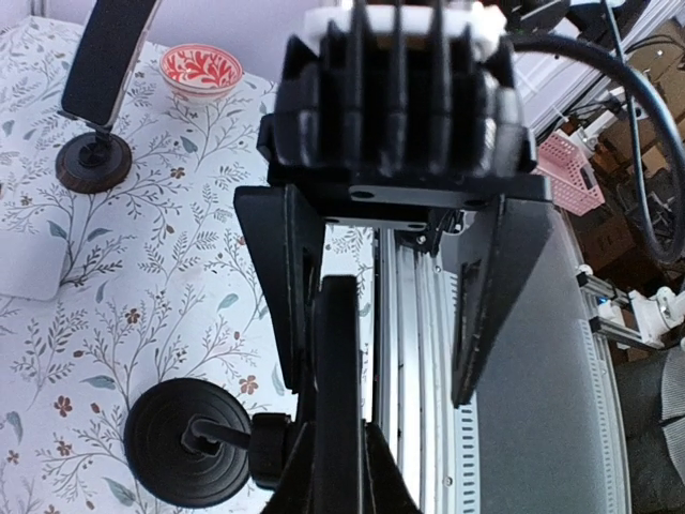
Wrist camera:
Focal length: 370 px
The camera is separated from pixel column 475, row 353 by 0.121 m.
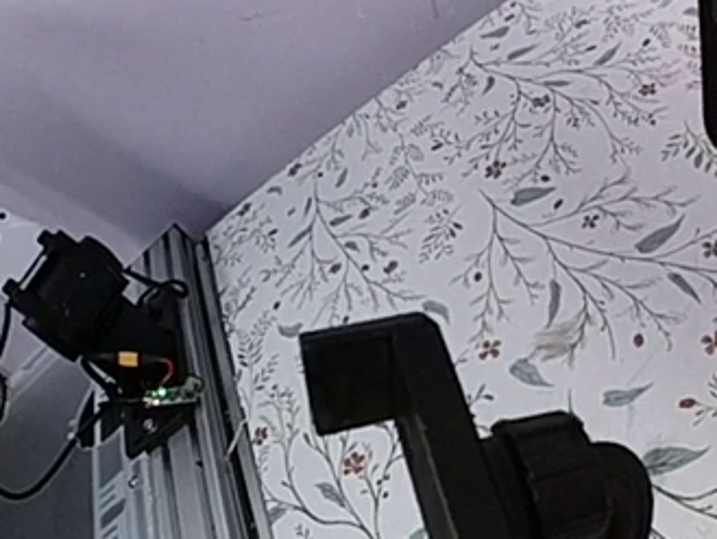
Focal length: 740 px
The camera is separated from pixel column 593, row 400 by 0.358 m.
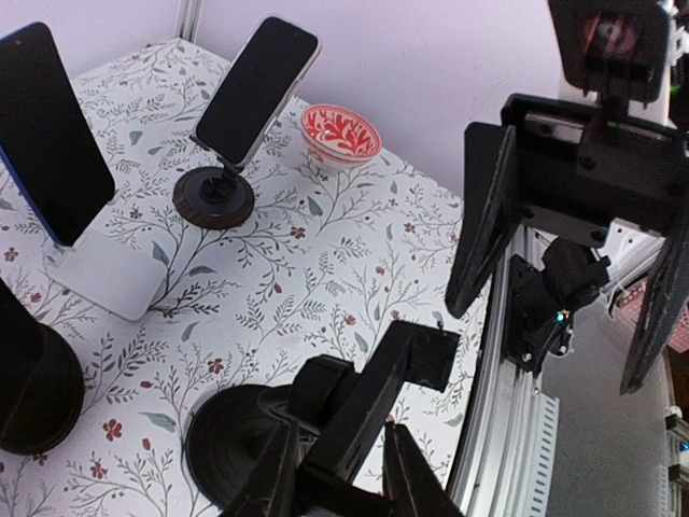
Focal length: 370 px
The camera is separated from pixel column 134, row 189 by 0.359 m.
